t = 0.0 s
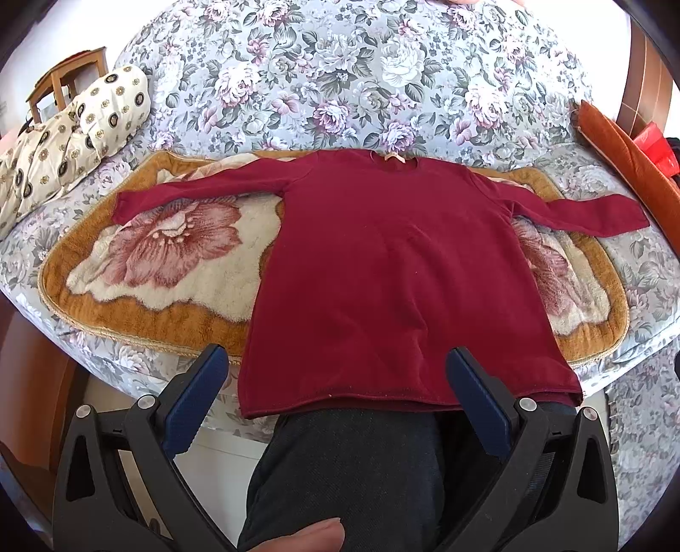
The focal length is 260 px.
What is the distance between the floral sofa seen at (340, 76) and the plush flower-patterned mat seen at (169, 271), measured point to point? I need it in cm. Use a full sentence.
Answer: The Euclidean distance from the floral sofa seen at (340, 76) to the plush flower-patterned mat seen at (169, 271) measures 52.3 cm.
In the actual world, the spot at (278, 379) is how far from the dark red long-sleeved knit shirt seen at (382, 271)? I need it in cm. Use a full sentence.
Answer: Taking depth into account, the spot at (278, 379) and the dark red long-sleeved knit shirt seen at (382, 271) are 15.8 cm apart.
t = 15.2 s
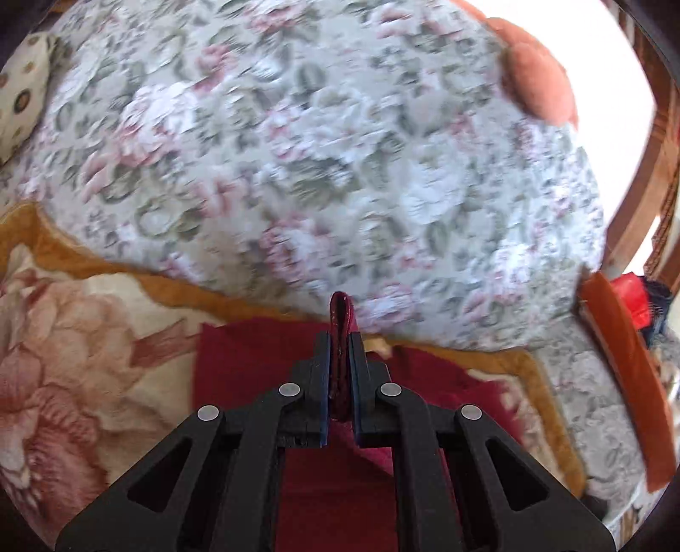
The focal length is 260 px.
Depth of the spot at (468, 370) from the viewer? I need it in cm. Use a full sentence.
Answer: From where the picture was taken, the spot at (468, 370) is about 38.7 cm away.
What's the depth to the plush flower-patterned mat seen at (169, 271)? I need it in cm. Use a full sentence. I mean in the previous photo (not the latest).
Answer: The photo places the plush flower-patterned mat seen at (169, 271) at a depth of 29.9 cm.
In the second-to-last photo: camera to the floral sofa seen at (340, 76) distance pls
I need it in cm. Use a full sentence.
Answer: Looking through the camera, the floral sofa seen at (340, 76) is about 45.8 cm away.
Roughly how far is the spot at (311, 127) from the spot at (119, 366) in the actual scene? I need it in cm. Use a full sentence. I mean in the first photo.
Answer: The 3D distance between the spot at (311, 127) and the spot at (119, 366) comes to 58.7 cm.
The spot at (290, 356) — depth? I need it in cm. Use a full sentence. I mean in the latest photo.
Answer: From the lens, the spot at (290, 356) is about 26.2 cm away.
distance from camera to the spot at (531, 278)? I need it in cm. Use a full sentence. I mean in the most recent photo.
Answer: Seen from the camera, the spot at (531, 278) lies at a depth of 41.7 cm.
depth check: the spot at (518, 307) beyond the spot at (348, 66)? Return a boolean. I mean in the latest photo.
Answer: True
